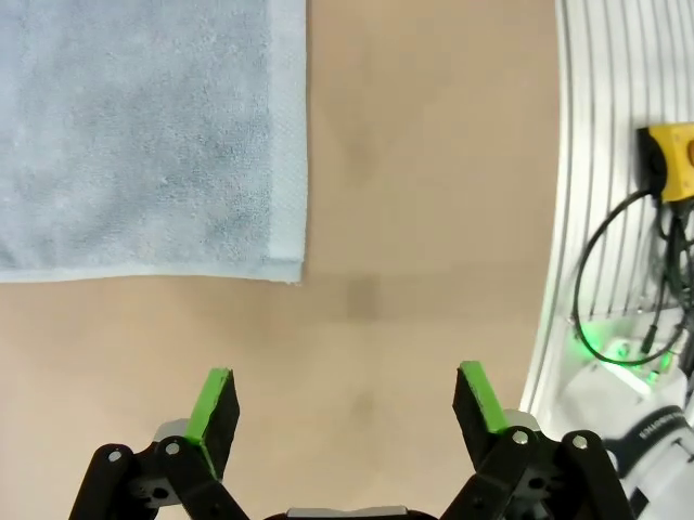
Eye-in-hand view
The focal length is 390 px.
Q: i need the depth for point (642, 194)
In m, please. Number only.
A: 0.344
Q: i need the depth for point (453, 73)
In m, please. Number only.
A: 0.180
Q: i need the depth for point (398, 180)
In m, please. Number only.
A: 0.195
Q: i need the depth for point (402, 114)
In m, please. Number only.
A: 0.185
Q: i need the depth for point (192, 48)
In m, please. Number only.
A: 0.166
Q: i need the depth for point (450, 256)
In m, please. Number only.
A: 0.209
